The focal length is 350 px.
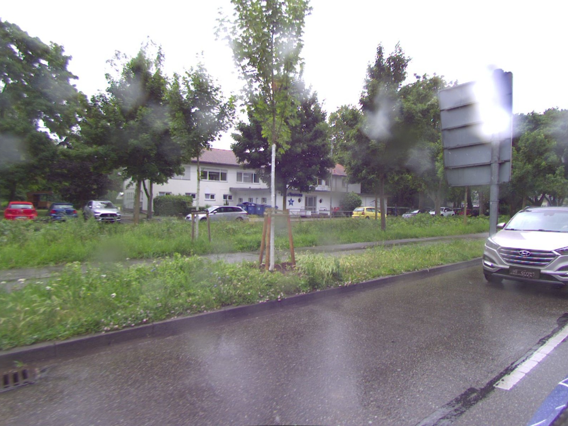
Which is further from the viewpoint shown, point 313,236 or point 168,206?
point 168,206

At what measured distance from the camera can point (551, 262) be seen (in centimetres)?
636

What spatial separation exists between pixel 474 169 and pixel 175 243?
41.4ft

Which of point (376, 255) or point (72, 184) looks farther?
point (72, 184)

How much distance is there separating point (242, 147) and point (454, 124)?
480 inches

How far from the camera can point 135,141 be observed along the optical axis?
52.2 ft

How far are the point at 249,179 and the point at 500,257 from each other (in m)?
44.9

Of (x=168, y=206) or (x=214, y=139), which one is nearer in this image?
(x=214, y=139)

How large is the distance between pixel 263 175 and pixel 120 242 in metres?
15.3

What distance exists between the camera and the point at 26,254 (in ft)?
28.0

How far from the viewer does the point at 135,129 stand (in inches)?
705

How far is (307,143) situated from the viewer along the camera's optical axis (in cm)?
2158

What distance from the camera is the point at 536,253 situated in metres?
6.56

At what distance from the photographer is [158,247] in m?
10.3

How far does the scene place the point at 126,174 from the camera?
1750cm

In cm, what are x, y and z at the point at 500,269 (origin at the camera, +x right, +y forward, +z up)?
(429, 697, -109)

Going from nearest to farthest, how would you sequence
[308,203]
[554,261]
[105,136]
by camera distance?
[554,261]
[105,136]
[308,203]

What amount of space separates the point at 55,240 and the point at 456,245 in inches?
491

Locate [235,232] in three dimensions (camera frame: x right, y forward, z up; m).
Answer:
(-1.84, 13.37, -0.70)

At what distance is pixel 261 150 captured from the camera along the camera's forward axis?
73.4 ft

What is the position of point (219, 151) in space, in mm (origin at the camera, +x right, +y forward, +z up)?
(-8963, 49122, 8244)

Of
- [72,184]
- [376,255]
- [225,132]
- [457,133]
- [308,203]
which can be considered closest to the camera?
[376,255]

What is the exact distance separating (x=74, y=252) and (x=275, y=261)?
5.23 meters
